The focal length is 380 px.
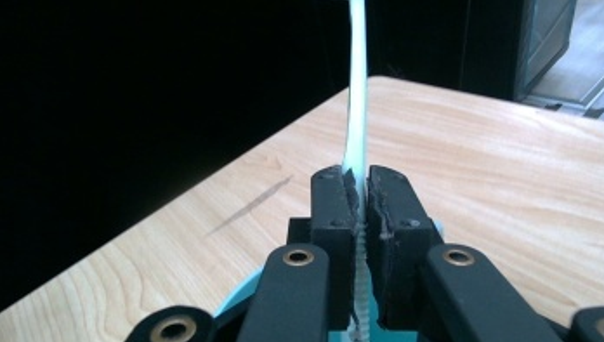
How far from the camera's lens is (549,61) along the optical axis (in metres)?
1.455

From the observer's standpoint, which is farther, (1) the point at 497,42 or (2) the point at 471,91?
(2) the point at 471,91

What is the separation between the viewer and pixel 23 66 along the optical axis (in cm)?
54.2

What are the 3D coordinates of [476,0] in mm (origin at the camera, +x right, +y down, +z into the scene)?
(505, -492, 1065)

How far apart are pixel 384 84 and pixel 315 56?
2.072ft

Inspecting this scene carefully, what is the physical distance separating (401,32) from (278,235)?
1143 mm

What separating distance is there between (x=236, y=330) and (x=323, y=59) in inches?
41.97

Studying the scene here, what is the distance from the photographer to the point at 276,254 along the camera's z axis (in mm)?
73

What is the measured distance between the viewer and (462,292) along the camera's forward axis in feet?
0.197

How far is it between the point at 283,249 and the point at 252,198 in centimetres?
25.8

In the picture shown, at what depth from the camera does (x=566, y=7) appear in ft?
4.627

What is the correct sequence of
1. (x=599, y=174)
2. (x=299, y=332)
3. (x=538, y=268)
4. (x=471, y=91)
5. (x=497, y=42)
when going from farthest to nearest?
1. (x=471, y=91)
2. (x=497, y=42)
3. (x=599, y=174)
4. (x=538, y=268)
5. (x=299, y=332)

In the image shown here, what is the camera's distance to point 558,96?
4.578 feet

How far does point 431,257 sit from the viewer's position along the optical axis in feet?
0.231

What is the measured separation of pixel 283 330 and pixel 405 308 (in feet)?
0.113

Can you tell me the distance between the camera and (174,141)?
2.482ft

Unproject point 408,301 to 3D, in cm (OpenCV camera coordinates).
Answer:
(2.3, 2.8, 7.8)

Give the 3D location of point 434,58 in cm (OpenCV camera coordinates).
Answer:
(43.5, -36.9, 121.4)

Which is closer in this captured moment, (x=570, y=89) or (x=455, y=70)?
(x=455, y=70)

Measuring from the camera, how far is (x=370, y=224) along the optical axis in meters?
0.091

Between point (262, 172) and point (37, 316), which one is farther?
point (262, 172)

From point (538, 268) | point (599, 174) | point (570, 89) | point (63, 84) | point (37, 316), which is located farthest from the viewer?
point (570, 89)

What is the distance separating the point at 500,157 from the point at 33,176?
2.062 feet
